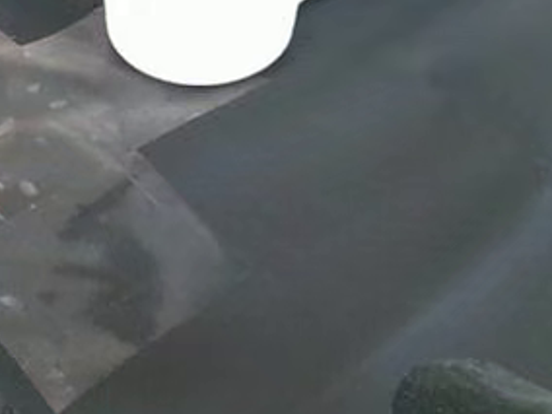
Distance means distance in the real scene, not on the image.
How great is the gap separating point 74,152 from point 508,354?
0.454ft

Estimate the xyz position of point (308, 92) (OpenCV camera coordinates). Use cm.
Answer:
(1.0, -3.7, 27.1)

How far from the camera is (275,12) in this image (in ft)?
0.845

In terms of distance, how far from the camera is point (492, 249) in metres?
0.235

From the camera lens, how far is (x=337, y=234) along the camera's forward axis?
234 mm

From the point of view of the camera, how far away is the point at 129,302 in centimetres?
21.3

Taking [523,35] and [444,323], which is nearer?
[444,323]

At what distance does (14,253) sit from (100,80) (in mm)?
75

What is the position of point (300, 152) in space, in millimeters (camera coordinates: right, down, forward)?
(7, -16, 253)

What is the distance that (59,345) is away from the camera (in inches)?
7.96

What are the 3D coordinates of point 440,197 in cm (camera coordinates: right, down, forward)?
(4.8, -0.2, 24.7)

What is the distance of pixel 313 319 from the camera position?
0.215 meters

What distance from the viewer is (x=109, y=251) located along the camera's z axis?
222 millimetres

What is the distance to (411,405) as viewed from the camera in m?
0.099

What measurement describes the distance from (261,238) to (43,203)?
0.065m

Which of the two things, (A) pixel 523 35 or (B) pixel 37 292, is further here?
(A) pixel 523 35

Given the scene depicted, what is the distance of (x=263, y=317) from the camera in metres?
0.214

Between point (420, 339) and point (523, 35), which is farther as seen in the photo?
point (523, 35)

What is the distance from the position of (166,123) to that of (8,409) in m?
0.169

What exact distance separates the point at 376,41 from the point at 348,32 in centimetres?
1.0

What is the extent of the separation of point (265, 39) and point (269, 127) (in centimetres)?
2.8
